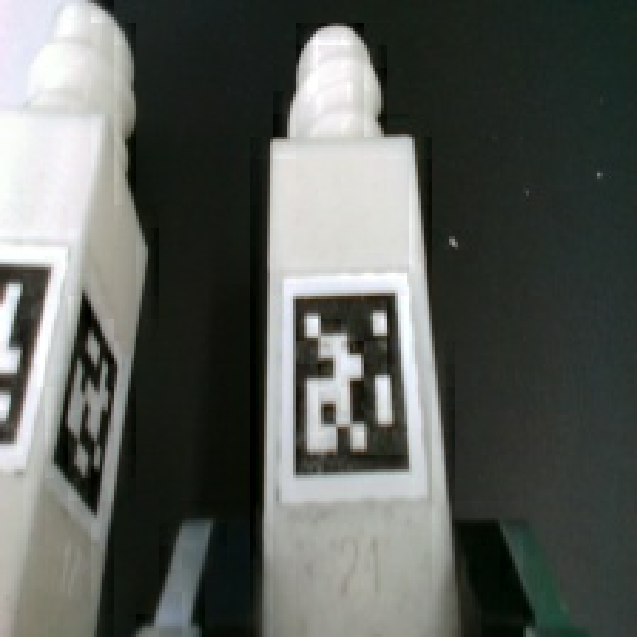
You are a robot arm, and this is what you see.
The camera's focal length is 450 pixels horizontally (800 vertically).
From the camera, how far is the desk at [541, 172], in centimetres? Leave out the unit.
13.4
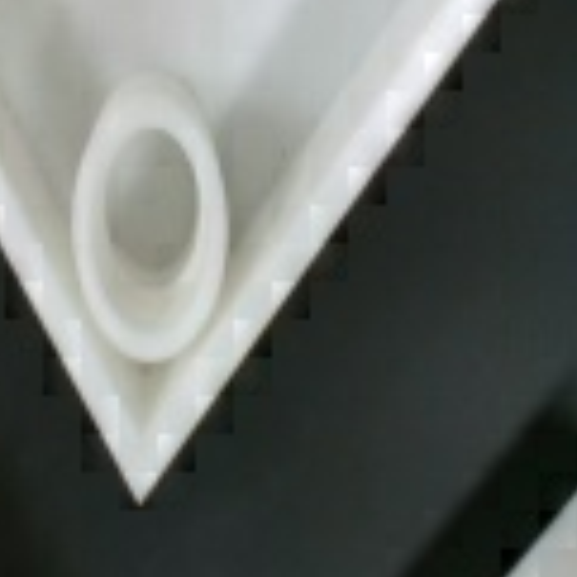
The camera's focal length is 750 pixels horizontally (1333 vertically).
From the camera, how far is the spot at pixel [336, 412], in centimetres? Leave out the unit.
20.0
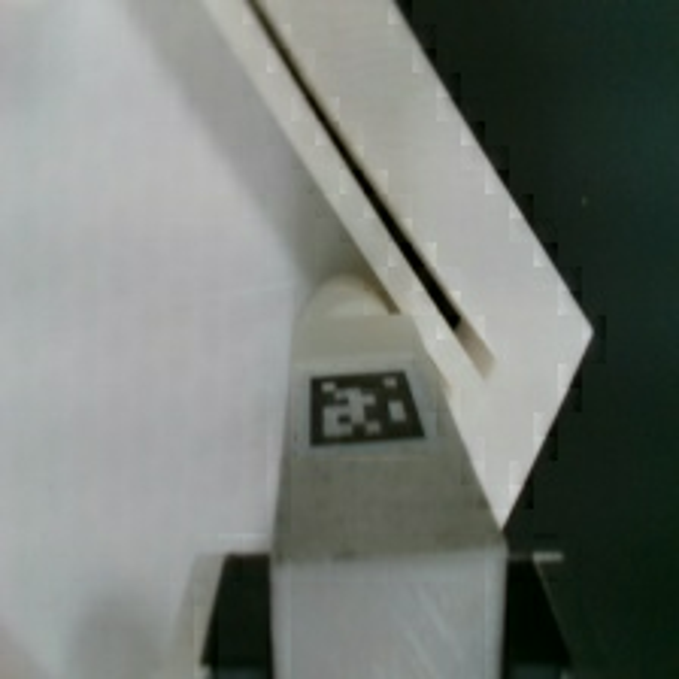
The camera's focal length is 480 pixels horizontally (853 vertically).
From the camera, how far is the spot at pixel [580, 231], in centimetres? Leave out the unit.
15.3
